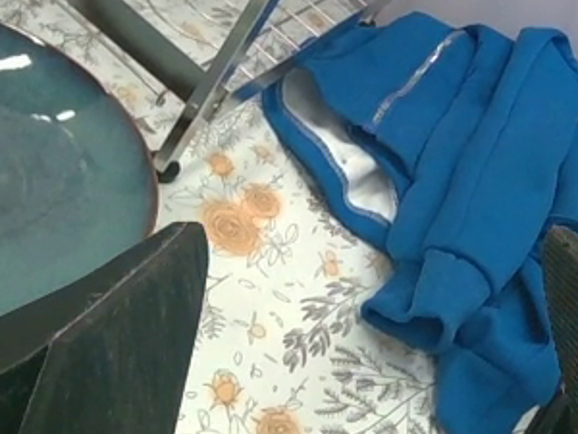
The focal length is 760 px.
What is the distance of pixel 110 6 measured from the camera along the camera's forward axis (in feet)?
1.547

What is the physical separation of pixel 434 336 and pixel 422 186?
123mm

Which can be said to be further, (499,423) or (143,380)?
(499,423)

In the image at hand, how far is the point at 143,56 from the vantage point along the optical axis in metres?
0.478

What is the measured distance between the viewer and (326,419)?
1.480 ft

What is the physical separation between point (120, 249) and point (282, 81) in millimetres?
267

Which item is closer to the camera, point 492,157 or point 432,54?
point 492,157

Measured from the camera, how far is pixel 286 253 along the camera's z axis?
52.0 centimetres

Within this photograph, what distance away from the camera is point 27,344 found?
9.2 centimetres

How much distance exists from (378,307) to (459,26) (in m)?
0.401

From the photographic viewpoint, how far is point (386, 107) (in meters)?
0.615

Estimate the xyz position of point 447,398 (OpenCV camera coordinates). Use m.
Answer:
(0.104, 0.118, 0.494)

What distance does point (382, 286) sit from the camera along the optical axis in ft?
1.804

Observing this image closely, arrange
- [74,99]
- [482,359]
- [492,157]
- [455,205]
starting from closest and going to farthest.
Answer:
[74,99] < [482,359] < [455,205] < [492,157]

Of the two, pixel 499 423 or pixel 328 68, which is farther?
pixel 328 68

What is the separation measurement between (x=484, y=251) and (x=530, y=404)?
10.3 centimetres

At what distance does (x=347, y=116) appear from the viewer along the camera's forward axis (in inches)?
23.27

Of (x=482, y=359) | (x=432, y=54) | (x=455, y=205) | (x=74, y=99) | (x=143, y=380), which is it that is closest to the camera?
(x=143, y=380)

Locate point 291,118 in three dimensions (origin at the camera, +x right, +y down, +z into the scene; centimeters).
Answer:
(0.3, -7.8, 60.0)

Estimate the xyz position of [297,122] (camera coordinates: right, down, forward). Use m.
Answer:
(0.008, -0.075, 0.597)

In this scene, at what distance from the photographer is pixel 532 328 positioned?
508 millimetres

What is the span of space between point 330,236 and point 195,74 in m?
0.163

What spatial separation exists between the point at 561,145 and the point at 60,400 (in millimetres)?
564
